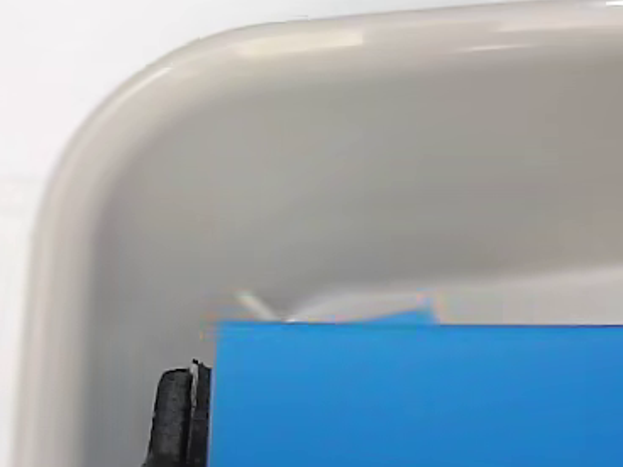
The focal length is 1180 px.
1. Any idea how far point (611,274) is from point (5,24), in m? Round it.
They're about 0.22 m apart.
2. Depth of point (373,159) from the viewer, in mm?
265 mm.
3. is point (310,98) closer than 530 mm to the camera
Yep
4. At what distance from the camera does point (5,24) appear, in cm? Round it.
I'd estimate 38 cm.
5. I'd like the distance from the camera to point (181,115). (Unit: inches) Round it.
About 9 in from the camera.
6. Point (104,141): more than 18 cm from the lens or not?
Yep
